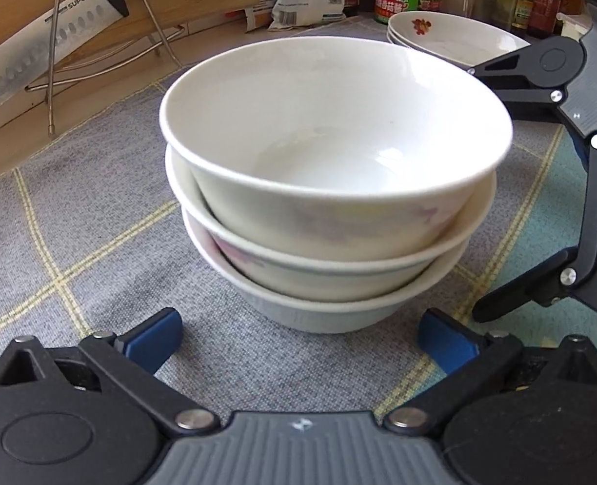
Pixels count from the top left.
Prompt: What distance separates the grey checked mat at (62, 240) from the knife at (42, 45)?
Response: 7.5 in

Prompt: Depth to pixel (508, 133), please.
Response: 3.3 in

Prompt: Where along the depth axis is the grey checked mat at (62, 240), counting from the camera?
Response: 7.3 in

